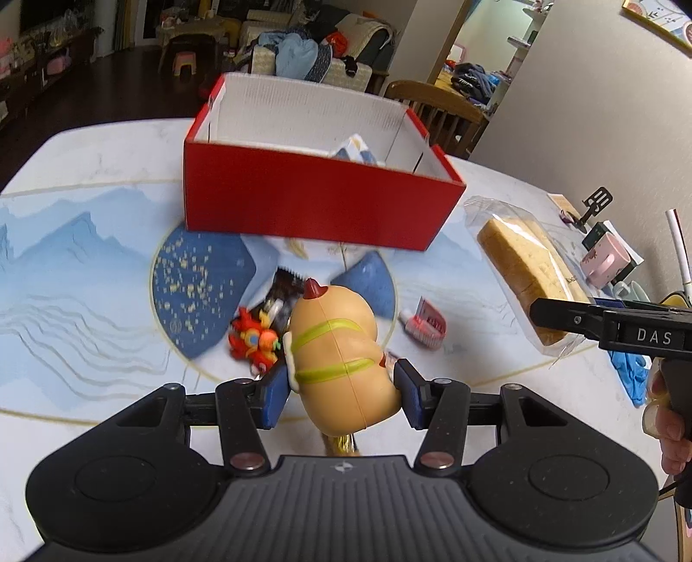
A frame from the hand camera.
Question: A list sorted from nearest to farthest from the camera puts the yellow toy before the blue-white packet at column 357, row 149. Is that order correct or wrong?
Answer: correct

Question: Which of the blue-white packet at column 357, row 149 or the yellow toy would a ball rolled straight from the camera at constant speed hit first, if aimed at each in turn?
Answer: the yellow toy

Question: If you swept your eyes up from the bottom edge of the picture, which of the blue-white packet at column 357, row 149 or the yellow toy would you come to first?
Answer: the yellow toy

